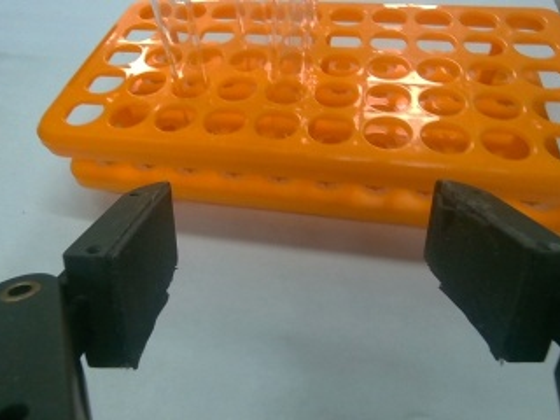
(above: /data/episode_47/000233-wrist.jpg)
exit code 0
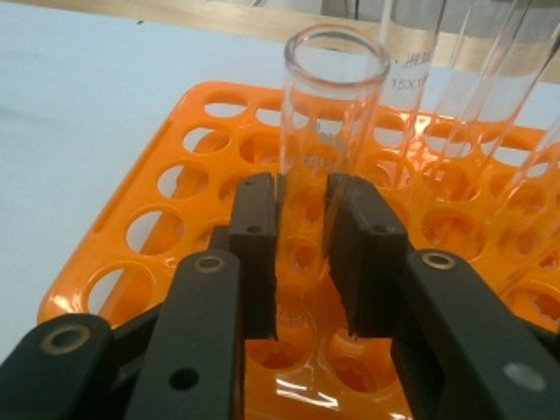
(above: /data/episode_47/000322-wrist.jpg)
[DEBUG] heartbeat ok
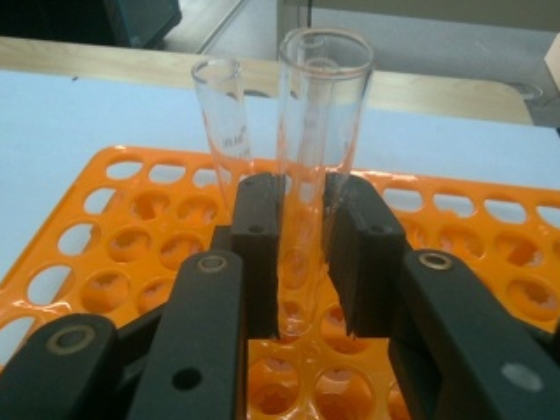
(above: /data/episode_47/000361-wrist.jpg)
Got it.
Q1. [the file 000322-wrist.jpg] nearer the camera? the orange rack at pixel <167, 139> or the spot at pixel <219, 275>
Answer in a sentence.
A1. The spot at pixel <219, 275> is closer to the camera.

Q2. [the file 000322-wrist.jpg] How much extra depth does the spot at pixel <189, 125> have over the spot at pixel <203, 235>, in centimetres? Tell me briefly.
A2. Looks like 3.1 centimetres.

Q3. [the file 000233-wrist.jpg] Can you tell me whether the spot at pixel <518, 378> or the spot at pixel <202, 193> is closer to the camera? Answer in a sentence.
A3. The spot at pixel <518, 378> is closer.

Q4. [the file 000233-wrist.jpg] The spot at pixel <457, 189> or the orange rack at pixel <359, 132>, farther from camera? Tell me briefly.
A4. Probably the orange rack at pixel <359, 132>.

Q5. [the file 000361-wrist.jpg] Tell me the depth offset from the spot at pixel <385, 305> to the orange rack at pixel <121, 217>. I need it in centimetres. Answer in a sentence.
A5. The orange rack at pixel <121, 217> is 8.3 centimetres farther back.

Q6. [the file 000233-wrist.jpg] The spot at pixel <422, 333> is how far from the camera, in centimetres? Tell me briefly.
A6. 15.5 centimetres, roughly.

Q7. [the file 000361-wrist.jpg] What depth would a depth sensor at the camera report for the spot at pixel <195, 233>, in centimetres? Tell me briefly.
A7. 16.0 centimetres or so.

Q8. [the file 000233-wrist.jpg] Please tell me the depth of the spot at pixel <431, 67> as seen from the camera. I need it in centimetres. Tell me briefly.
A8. Approximately 17.9 centimetres.

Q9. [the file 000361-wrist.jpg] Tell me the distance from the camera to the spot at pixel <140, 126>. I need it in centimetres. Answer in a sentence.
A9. The camera is 29.0 centimetres from the spot at pixel <140, 126>.

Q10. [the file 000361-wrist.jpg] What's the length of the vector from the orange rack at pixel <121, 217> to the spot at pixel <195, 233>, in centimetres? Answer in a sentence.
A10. I'd say 3.5 centimetres.

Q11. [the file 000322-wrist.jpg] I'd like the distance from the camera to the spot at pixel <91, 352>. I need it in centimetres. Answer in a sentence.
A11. The depth is 5.4 centimetres.

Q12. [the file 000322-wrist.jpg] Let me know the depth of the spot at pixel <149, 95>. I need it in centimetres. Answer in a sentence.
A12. The camera is 24.5 centimetres from the spot at pixel <149, 95>.

